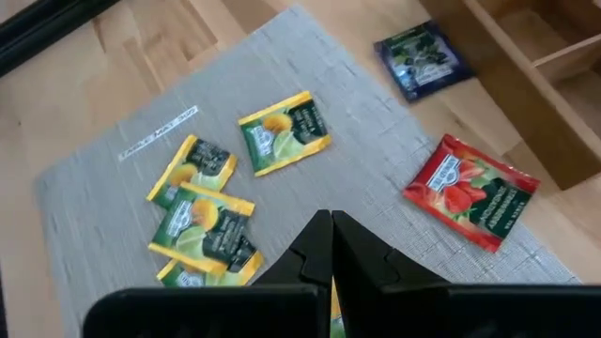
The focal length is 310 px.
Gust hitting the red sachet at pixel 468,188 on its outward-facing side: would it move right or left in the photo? Left.
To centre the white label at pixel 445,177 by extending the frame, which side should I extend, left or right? Right.
